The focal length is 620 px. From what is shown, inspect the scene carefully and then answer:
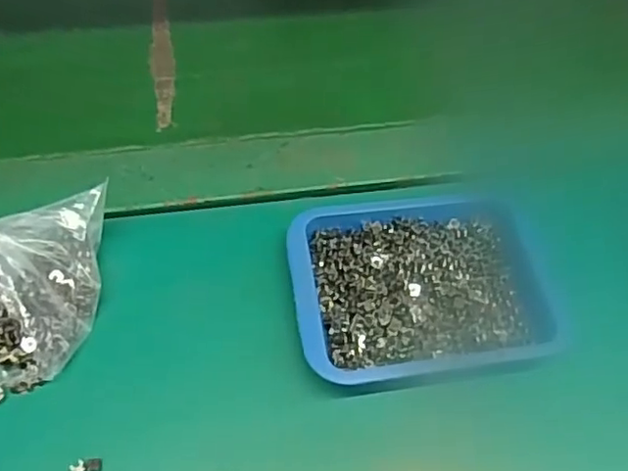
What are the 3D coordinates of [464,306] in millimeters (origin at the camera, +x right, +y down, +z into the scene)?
(92, 44, 374)

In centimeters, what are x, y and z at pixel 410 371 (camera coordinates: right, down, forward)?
(5.3, 7.5, 33.7)

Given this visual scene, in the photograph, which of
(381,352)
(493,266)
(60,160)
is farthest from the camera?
(60,160)

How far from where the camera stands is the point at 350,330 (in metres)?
0.358

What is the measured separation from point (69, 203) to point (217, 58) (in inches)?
7.85

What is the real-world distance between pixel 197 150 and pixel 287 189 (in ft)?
0.241

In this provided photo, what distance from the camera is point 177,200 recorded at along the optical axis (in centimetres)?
41.5

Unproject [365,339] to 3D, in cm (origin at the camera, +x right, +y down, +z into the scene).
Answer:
(3.0, 6.0, 35.7)

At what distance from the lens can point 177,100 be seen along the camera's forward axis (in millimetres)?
477

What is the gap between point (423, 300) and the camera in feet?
1.212

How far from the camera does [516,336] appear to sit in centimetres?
36.8

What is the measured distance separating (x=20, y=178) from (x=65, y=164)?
0.030m

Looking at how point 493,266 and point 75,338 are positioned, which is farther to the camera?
point 493,266

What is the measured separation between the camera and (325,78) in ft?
1.669

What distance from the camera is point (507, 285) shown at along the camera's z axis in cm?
38.7

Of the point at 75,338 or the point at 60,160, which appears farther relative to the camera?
the point at 60,160

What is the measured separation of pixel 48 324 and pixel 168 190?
11.8 cm

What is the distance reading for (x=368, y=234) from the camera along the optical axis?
397 mm

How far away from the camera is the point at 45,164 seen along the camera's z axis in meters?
0.437

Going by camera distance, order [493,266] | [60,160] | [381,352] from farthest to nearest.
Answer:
1. [60,160]
2. [493,266]
3. [381,352]

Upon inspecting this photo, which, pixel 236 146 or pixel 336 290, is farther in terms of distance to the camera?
pixel 236 146

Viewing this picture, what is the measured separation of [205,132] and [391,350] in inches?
8.78

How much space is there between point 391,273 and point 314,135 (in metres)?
0.141
